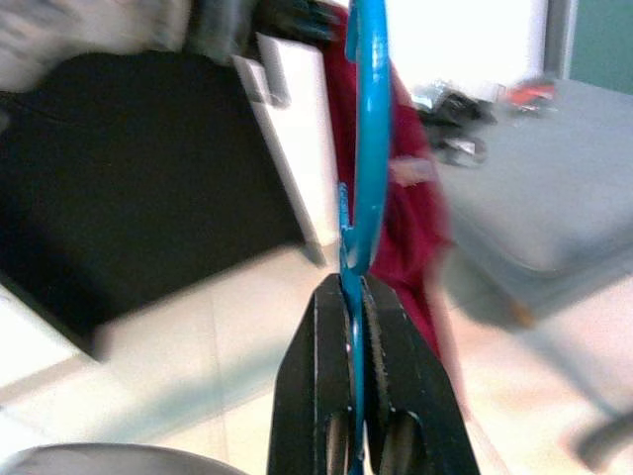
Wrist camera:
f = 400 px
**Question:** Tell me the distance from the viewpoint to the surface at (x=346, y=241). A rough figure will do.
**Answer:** Maybe 7 cm.

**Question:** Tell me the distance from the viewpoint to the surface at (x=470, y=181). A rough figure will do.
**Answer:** Maybe 89 cm.

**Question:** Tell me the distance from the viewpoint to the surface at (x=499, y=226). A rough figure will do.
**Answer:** Maybe 80 cm.

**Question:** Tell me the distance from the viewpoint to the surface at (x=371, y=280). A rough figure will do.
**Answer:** Maybe 9 cm.

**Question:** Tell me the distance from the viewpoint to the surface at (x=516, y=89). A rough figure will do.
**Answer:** Maybe 112 cm.

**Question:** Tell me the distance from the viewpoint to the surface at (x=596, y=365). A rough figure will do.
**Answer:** Maybe 88 cm.

